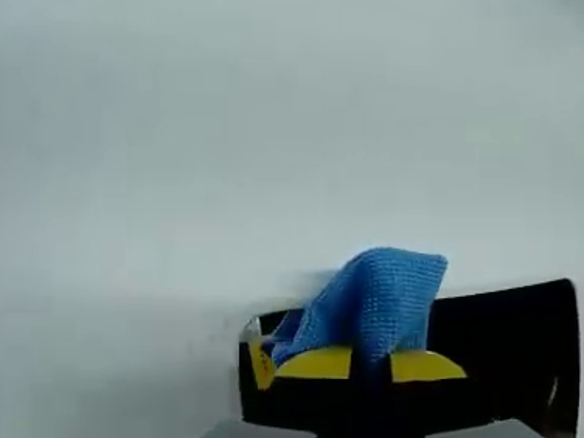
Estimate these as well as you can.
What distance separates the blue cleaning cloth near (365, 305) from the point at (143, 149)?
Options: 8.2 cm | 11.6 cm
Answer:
11.6 cm
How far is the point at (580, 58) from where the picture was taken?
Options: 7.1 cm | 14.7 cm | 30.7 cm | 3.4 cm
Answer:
30.7 cm
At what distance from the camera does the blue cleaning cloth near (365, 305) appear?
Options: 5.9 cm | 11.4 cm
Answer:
11.4 cm
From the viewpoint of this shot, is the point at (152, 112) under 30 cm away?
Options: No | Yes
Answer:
Yes
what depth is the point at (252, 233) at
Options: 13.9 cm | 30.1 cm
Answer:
13.9 cm
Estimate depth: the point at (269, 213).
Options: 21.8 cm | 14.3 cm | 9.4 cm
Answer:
14.3 cm
